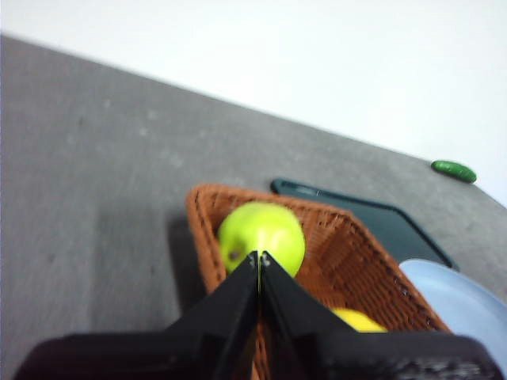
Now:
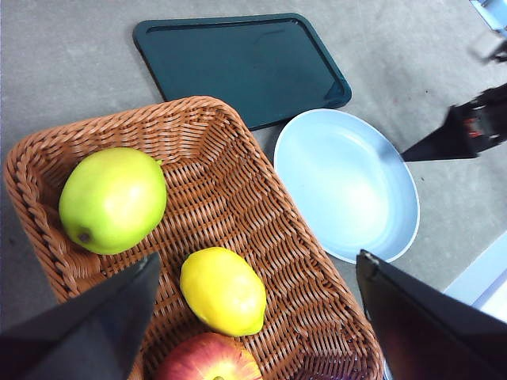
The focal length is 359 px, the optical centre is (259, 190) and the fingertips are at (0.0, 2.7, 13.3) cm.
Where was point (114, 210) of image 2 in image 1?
[265, 237]
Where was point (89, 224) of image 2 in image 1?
[244, 238]
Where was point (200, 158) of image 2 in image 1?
[321, 264]
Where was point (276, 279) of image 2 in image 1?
out of view
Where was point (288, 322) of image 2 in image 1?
out of view
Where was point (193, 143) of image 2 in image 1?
[317, 248]
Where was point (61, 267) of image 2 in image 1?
[217, 260]
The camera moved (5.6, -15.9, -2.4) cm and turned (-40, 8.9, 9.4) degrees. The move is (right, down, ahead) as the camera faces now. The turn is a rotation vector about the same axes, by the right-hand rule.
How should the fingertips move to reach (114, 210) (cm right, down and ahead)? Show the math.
Match in image 1: (265, 237)
Lens distortion: small
Corrected for the turn = (265, 237) rotated by (40, -8.9, -9.4) degrees = (188, -36)
Shift in y = -36 - 210 = -246 px
Pixels from centre = -36 - 190 = -226 px
Depth = (focal length * move down - pixels from centre * move ahead) / shift = (359 * (-15.9) - (-226) * (-2.4)) / (-246) = (-5708.1 - 542.4) / (-246) = -6250.5 / (-246) = 25.4 cm
Right of the camera = (x - centre x) * depth / focal length = (114 - 259) * 25.4 / 359 = -10.3 cm
Down from the camera = (y - centre y) * depth / focal length = (210 - 190) * 25.4 / 359 = 1.4 cm
From the fingertips = (right, down, depth) - fingertips = (-10.3, 1.4, 25.4) - (0.0, 2.7, 13.3) = (-10.3, -1.3, 12.1) cm
Between the fingers? no
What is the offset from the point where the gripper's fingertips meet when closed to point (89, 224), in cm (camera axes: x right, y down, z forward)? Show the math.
Match in image 1: (244, 238)
Lens distortion: small
Corrected for the turn = (244, 238) rotated by (40, -8.9, -9.4) degrees = (163, -31)
Shift in y = -31 - 224 = -255 px
Pixels from centre = -31 - 190 = -221 px
Depth = (focal length * move down - pixels from centre * move ahead) / shift = (359 * (-15.9) - (-221) * (-2.4)) / (-255) = (-5708.1 - 530.4) / (-255) = -6238.5 / (-255) = 24.5 cm
Right of the camera = (x - centre x) * depth / focal length = (89 - 259) * 24.5 / 359 = -11.6 cm
Down from the camera = (y - centre y) * depth / focal length = (224 - 190) * 24.5 / 359 = 2.3 cm
From the fingertips = (right, down, depth) - fingertips = (-11.6, 2.3, 24.5) - (0.0, 2.7, 13.3) = (-11.6, -0.4, 11.2) cm
Between the fingers? no
